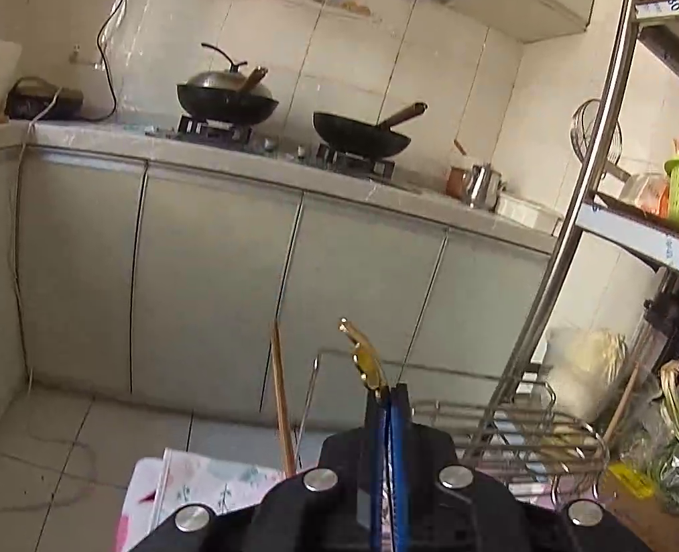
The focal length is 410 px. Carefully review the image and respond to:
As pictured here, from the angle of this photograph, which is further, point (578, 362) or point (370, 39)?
point (370, 39)

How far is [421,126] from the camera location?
1524 millimetres

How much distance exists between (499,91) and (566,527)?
5.843ft

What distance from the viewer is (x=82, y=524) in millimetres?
679

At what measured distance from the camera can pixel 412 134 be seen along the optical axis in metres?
1.529

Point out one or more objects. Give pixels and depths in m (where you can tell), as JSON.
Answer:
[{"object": "upright wooden chopstick", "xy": [281, 396]}, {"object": "floral cloth", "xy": [204, 483], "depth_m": 0.386}, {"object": "gold-coloured utensil", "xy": [362, 357]}, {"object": "wire rack", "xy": [525, 436]}]

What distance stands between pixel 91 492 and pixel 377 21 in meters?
1.755

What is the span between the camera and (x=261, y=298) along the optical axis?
105.5 cm

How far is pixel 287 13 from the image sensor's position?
1296mm

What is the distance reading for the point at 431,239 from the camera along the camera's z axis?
108.0cm

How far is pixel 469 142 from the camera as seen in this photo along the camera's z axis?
1.568 meters

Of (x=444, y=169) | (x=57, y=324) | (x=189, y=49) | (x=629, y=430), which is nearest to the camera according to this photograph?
(x=629, y=430)

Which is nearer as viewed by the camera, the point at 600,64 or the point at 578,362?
the point at 578,362

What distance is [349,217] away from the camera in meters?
1.023

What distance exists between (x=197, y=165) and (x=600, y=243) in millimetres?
1069

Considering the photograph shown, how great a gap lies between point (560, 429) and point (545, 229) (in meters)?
0.756

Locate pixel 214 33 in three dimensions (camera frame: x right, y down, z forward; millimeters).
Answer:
(-480, -882, 1276)

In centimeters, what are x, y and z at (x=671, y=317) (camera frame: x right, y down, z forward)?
(61.5, 7.2, 58.6)
